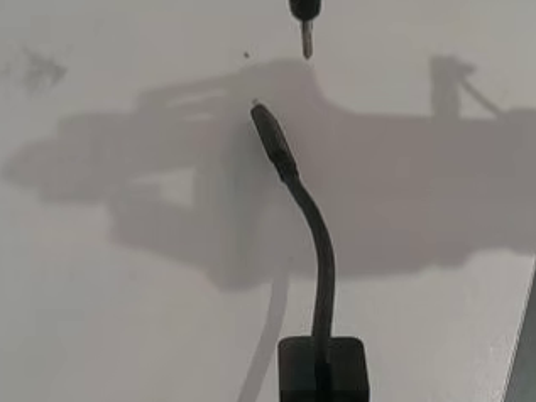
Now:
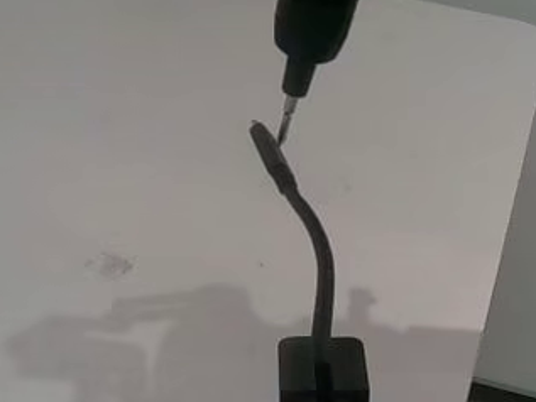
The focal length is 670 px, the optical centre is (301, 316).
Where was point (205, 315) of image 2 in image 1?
[176, 138]
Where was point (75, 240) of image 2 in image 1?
out of view
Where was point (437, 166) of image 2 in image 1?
out of view
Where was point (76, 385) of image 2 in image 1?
[7, 259]
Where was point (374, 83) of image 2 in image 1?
out of view
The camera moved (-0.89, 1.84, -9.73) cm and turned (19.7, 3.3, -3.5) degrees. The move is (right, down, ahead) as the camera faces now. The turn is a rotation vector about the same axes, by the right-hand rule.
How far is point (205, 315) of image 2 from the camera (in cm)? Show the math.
Match in image 1: (176, 138)
Lens distortion: small
With the camera's turn undone = (176, 138) rotated by (-19.7, -3.3, 3.5) degrees = (144, 363)
Disparity in x = 144 - 205 = -61 px
Pixels from centre = 144 - 301 = -157 px
Depth = (focal length × move right - pixels from centre × move ahead) / disparity = (670 × (-0.89) - (-157) × (-9.73)) / (-61) = (-596.3 - 1527.61) / (-61) = -2123.91 / (-61) = 34.8 cm
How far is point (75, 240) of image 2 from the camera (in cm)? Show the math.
Match in image 1: out of view, so can't triangulate
Depth ≈ 38.0 cm
